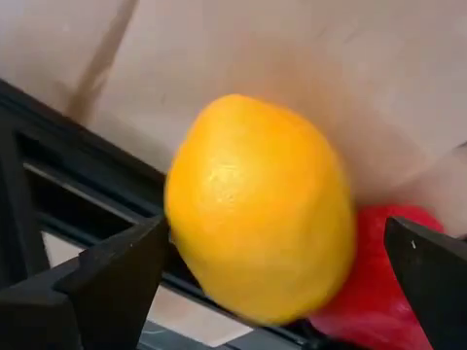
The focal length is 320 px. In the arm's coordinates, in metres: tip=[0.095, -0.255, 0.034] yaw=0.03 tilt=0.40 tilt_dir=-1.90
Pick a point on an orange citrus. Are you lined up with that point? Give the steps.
Orange citrus: at (259, 210)
Going straight down, the gripper lands at: (280, 232)
Gap right in the image ≈ -0.008 m
Gap up in the image ≈ 0.014 m
Image right, in the arm's axes = (cos(yaw), sin(yaw)) = (cos(0.03), sin(0.03)) = (1.000, 0.030)
Image up, in the arm's axes = (-sin(yaw), cos(yaw)) = (-0.030, 1.000)
Move = gap right × image right + gap up × image up = -0.008 × (1.000, 0.030) + 0.014 × (-0.030, 1.000) = (-0.008, 0.014) m
Target = tip + move = (0.095, -0.255) + (-0.008, 0.014) = (0.087, -0.241) m
Length of the move = √((-0.008)² + 0.014²) = 0.016 m
Lined up (within 0.02 m)? 0.016 < 0.02, so yes
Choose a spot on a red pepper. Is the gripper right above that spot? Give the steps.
Red pepper: at (377, 286)
Going straight down, the gripper lands at: (280, 232)
Gap right in the image ≈ 0.040 m
Gap up in the image ≈ -0.031 m
Image right, in the arm's axes = (cos(yaw), sin(yaw)) = (cos(0.03), sin(0.03)) = (1.000, 0.030)
Image up, in the arm's axes = (-sin(yaw), cos(yaw)) = (-0.030, 1.000)
Move = gap right × image right + gap up × image up = 0.040 × (1.000, 0.030) + (-0.031) × (-0.030, 1.000) = (0.041, -0.030) m
Target = tip + move = (0.095, -0.255) + (0.041, -0.030) = (0.136, -0.285) m
Length of the move = √(0.041² + (-0.030)²) = 0.051 m
Lined up (within 0.02 m)? 0.051 ≥ 0.02, so no
